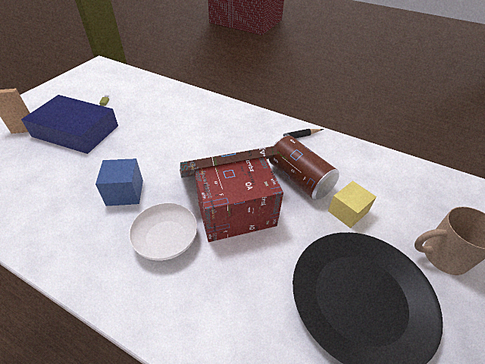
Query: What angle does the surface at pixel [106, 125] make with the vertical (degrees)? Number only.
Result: 0
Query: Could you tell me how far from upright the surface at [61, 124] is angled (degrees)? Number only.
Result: 90
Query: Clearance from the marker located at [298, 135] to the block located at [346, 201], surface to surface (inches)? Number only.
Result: 6.9
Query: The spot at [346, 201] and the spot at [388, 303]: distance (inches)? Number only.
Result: 6.3
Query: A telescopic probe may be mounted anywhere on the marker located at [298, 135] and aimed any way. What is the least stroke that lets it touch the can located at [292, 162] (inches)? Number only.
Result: 1.9
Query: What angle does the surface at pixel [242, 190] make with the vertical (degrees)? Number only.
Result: 90
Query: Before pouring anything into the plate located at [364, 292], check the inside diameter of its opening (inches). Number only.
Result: 7.7
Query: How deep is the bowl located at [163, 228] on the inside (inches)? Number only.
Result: 1.0
